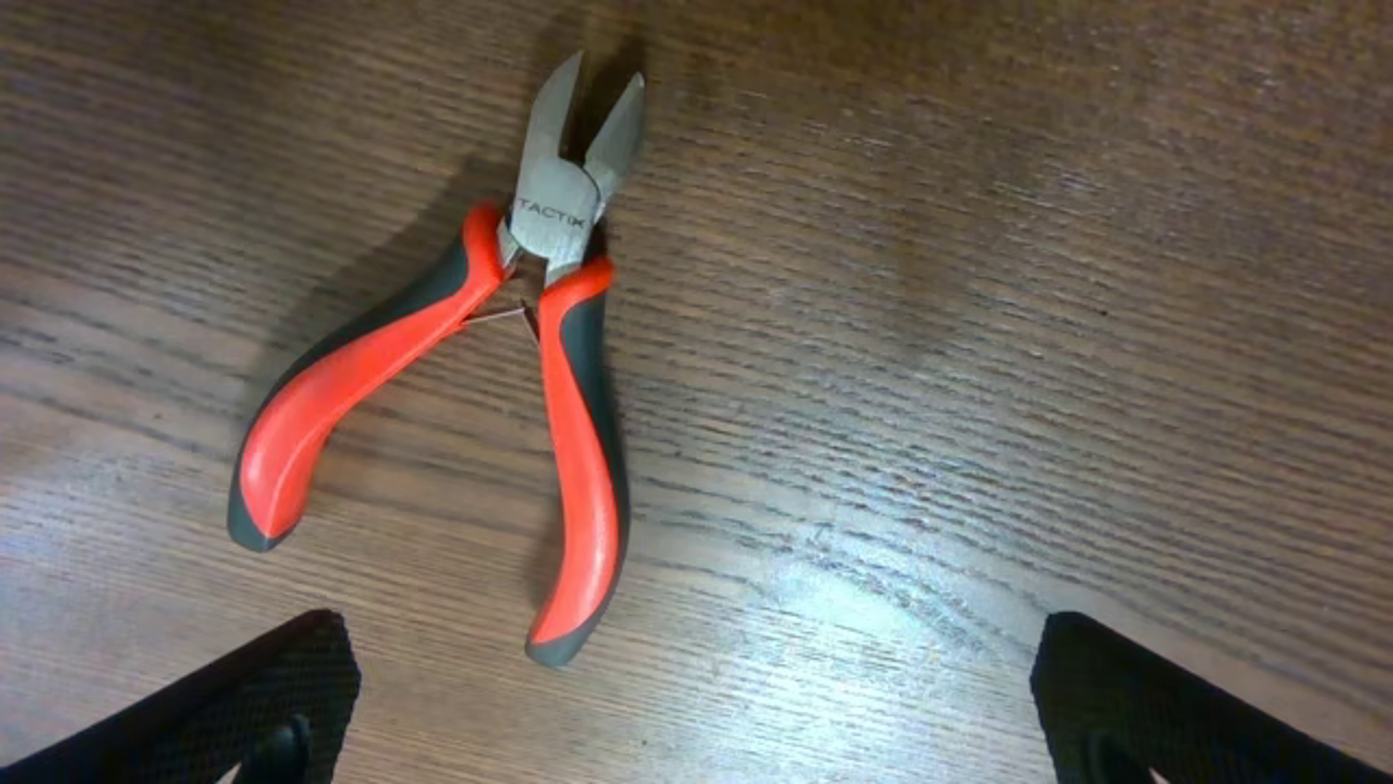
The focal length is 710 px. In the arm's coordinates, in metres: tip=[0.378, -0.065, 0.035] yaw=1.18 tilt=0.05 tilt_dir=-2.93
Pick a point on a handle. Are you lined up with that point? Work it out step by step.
Handle: pixel (395, 334)
Going straight down, the gripper lands at: (696, 482)
Offset right in the image ~ -0.049 m
Offset up in the image ~ 0.033 m
Image right, in the arm's axes = (cos(yaw), sin(yaw)) = (cos(1.18), sin(1.18)) = (0.381, 0.925)
Image up, in the arm's axes = (-sin(yaw), cos(yaw)) = (-0.925, 0.381)
Move = offset right * image right + offset up * image up = -0.049 * (0.381, 0.925) + 0.033 * (-0.925, 0.381) = (-0.049, -0.033) m
New position = tip + move = (0.378, -0.065) + (-0.049, -0.033) = (0.329, -0.098) m
Length of the move = sqrt((-0.049)**2 + (-0.033)**2) = 0.059 m
Lined up (within 0.02 m)? 0.059 >= 0.02, so no
